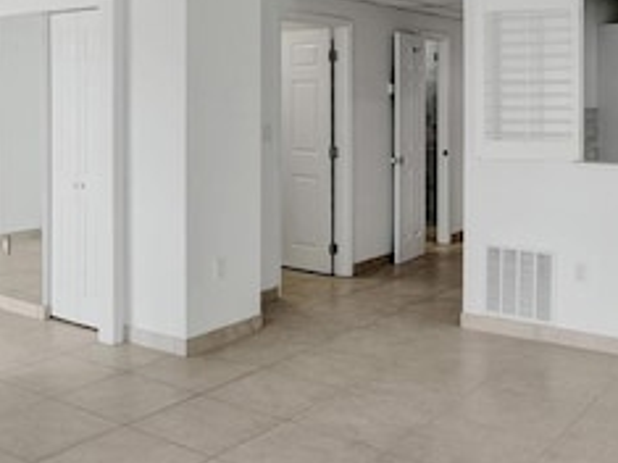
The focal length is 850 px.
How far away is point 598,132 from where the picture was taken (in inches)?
262

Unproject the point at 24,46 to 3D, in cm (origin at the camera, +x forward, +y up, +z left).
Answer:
(790, 180, 278)

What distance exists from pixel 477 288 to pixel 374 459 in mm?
2211

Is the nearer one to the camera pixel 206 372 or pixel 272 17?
pixel 206 372

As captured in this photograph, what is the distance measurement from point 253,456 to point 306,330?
1.98 metres

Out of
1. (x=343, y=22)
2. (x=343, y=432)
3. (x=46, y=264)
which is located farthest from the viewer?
(x=343, y=22)

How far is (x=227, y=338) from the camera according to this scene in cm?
530

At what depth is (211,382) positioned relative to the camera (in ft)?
15.0

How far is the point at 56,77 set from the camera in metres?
5.36

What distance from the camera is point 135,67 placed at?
4.95 metres

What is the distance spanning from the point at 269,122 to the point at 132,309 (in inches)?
69.8

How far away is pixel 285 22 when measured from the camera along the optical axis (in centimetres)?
654

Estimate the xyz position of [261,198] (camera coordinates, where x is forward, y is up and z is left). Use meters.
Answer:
(5.80, 0.24, 0.34)

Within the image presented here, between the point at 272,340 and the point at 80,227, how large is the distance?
1.39 meters

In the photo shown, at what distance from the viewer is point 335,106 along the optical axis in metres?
6.97

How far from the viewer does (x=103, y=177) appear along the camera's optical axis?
5088 millimetres

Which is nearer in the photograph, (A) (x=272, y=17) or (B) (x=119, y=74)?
(B) (x=119, y=74)

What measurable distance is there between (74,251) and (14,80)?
3.32 meters

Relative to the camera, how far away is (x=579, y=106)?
5.13 m

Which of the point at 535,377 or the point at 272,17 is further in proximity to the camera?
the point at 272,17

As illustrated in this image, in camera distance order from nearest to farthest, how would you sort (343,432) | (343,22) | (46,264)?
1. (343,432)
2. (46,264)
3. (343,22)

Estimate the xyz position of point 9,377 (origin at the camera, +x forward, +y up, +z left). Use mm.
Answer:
(4549, -767, 1606)

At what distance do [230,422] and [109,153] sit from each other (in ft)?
5.98
